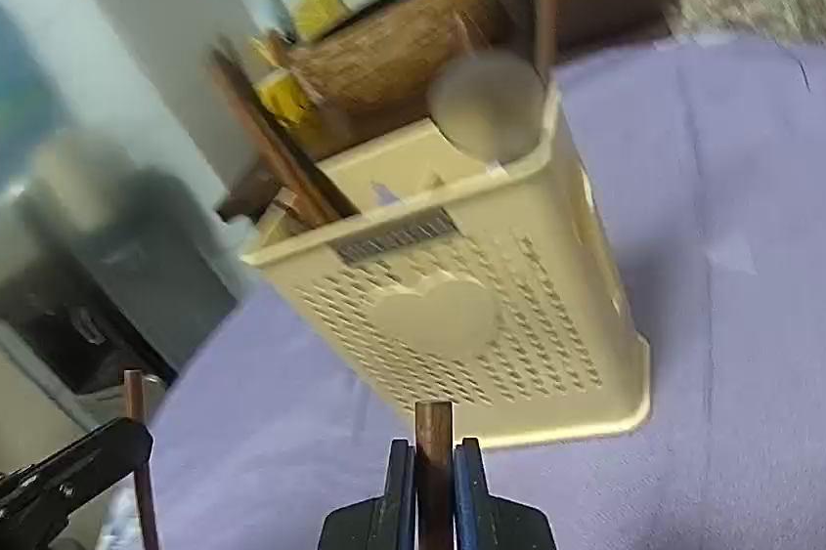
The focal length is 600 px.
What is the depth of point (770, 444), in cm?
22.9
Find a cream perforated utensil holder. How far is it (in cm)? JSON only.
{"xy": [471, 285], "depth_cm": 22.6}
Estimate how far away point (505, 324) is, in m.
0.241
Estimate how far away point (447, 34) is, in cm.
78.7
